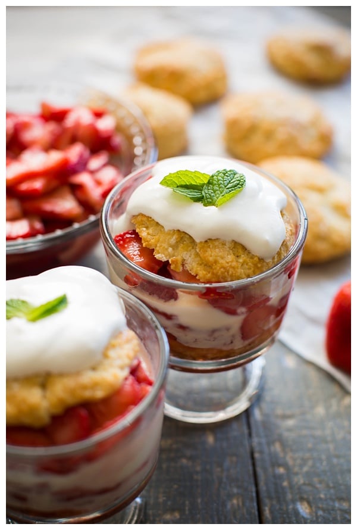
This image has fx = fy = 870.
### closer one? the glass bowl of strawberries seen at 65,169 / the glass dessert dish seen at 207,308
The nearer one is the glass dessert dish.

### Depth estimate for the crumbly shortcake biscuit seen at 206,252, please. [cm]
About 39.8 cm from the camera.

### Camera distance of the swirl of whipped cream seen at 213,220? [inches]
Roughly 15.6 in from the viewpoint.

